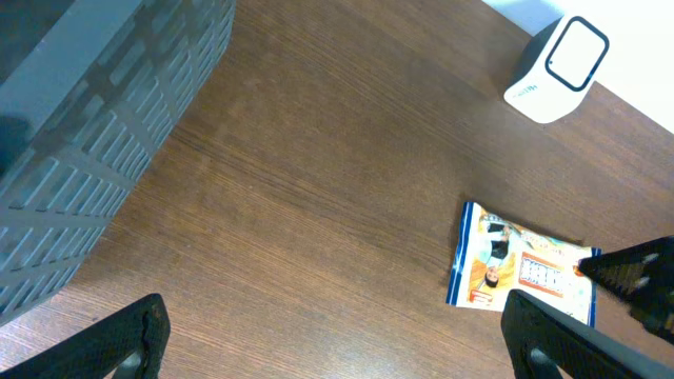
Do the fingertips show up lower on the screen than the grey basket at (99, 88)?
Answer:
Yes
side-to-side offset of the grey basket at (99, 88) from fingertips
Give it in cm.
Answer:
11.3 cm left
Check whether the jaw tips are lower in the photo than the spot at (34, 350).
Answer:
No
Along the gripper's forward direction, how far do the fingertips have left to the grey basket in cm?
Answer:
Roughly 9.5 cm
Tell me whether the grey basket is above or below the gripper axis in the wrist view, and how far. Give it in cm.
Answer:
4.5 cm up
